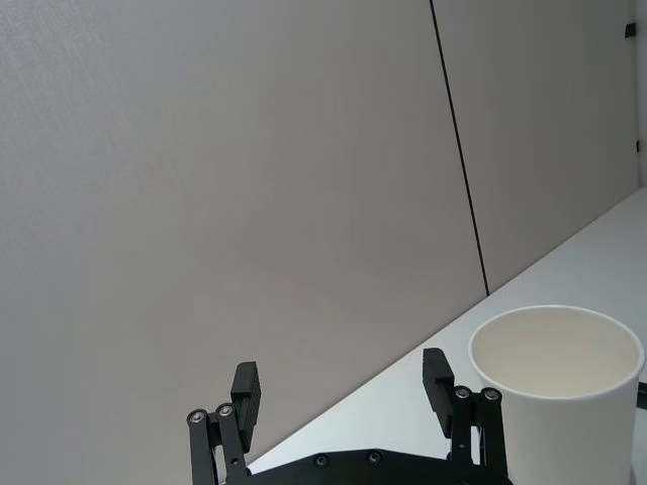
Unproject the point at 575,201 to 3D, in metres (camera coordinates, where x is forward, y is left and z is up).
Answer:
(0.578, -0.366, 0.052)

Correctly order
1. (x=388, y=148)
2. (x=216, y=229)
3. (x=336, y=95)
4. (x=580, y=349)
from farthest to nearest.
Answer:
1. (x=388, y=148)
2. (x=336, y=95)
3. (x=216, y=229)
4. (x=580, y=349)

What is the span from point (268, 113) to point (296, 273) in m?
0.137

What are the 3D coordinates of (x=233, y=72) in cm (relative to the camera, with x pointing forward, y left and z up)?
(30.1, 7.0, 12.5)

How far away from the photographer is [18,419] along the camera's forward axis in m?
0.259

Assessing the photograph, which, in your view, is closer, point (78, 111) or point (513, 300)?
point (78, 111)

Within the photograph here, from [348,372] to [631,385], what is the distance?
0.812ft

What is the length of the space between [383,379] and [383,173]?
21.1 cm

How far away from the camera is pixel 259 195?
326 millimetres

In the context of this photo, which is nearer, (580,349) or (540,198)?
(580,349)

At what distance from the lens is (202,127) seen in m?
0.296

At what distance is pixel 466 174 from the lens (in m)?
0.451

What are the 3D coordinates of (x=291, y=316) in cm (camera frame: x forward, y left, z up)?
(35.8, 3.0, -7.2)

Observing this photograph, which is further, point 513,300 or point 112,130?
point 513,300

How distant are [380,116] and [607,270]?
0.349 meters

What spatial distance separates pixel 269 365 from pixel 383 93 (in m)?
0.272

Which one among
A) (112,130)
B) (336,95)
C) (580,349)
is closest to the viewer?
(580,349)

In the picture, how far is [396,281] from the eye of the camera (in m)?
0.418

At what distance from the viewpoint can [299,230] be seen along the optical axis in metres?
0.350

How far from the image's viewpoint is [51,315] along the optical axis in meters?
0.261

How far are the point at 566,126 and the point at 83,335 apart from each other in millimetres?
605

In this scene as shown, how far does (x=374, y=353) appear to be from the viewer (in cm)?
41.6

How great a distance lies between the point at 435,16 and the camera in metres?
0.396
